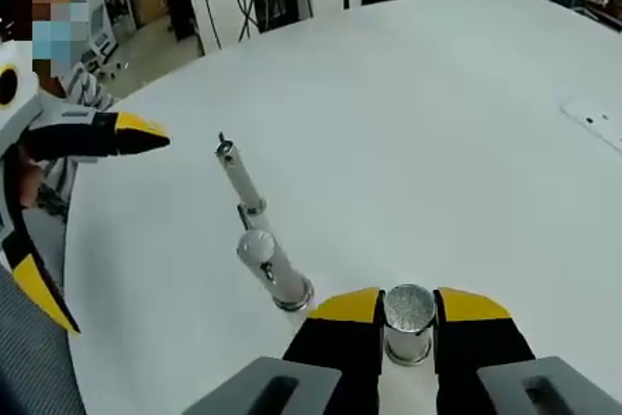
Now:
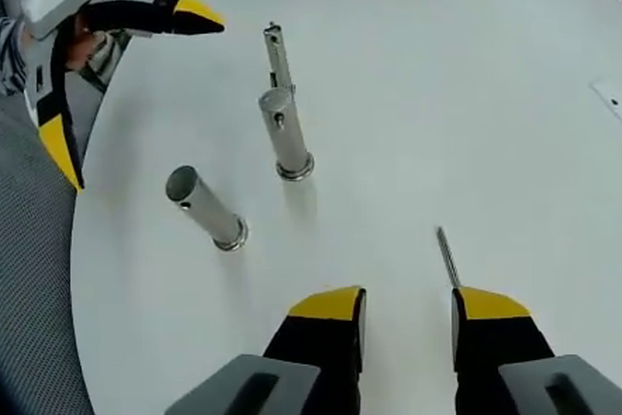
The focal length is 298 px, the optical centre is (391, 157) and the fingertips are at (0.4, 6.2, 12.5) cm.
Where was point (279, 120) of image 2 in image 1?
[268, 270]
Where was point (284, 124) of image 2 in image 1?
[275, 274]
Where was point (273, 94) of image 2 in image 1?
[251, 240]
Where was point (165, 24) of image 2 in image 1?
[109, 146]
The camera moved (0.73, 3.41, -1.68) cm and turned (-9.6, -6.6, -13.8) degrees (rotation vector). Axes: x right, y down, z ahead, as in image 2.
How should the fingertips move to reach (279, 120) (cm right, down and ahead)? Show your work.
Same point in image 1: (268, 270)
Lens distortion: too large to triangulate
Depth ≈ 14.7 cm
Right of the camera ≈ -5.9 cm
Down from the camera ≈ -2.0 cm
Offset = (right, down, depth) − fingertips = (-5.9, -2.0, 14.7) − (0.4, 6.2, 12.5) = (-6.3, -8.2, 2.2) cm
Would the fingertips close on that exact spot? no
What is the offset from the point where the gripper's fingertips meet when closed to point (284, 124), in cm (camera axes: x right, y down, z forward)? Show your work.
Same point in image 1: (275, 274)
Lens distortion: too large to triangulate
Depth ≈ 14.9 cm
Right of the camera ≈ -5.6 cm
Down from the camera ≈ -1.8 cm
Offset = (right, down, depth) − fingertips = (-5.6, -1.8, 14.9) − (0.4, 6.2, 12.5) = (-6.0, -8.0, 2.4) cm
Would the fingertips close on that exact spot? no
